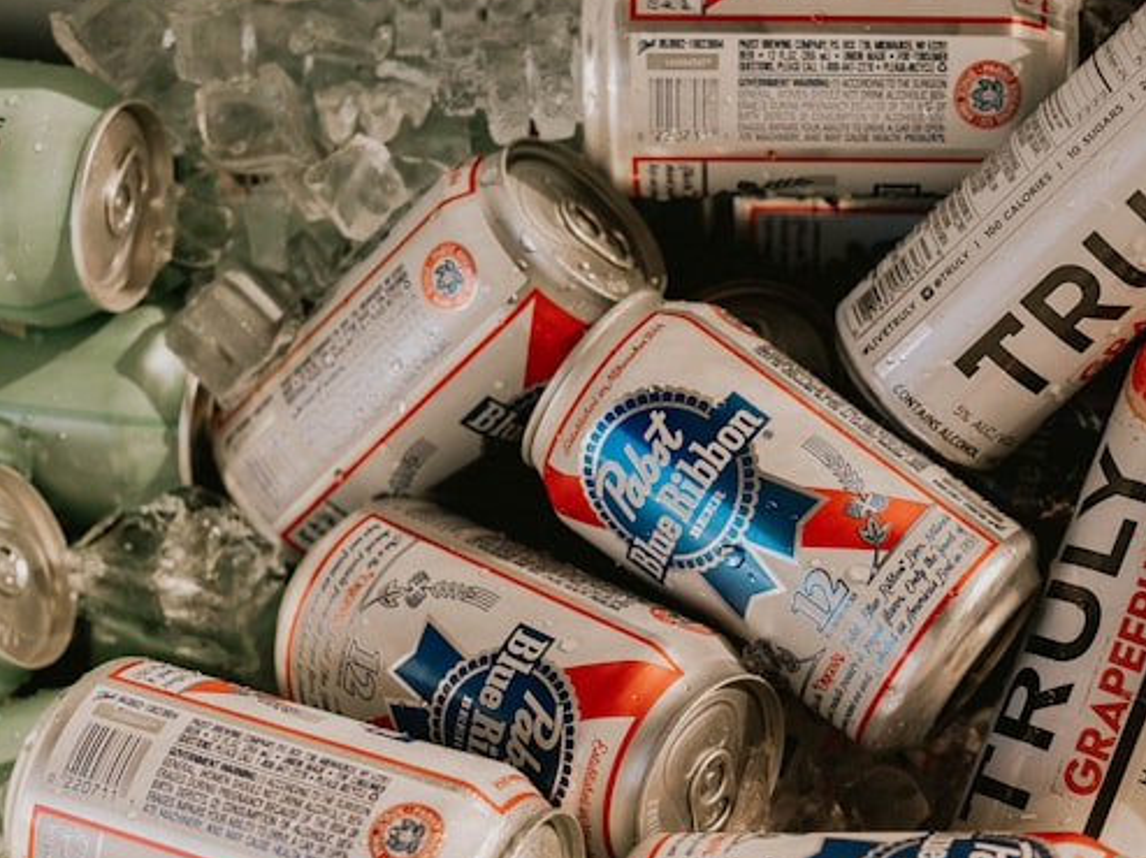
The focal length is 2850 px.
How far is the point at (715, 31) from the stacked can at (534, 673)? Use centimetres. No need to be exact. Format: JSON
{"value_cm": 16}
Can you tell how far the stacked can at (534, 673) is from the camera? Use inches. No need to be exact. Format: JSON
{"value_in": 26}
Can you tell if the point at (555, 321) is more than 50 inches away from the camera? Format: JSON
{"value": false}
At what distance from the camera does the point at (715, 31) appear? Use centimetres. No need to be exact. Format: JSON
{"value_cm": 70}
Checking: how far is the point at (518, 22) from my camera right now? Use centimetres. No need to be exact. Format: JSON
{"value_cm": 73}
